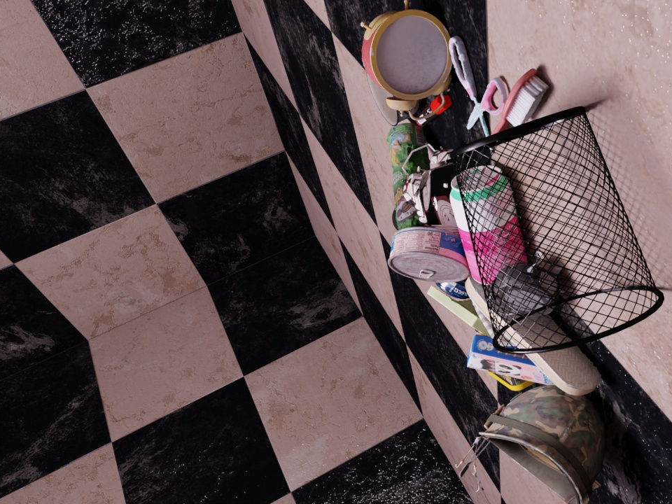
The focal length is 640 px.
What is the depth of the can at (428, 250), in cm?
101.5
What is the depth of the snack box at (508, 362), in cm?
103.4
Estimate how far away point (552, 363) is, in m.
0.949
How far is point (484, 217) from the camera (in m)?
0.895
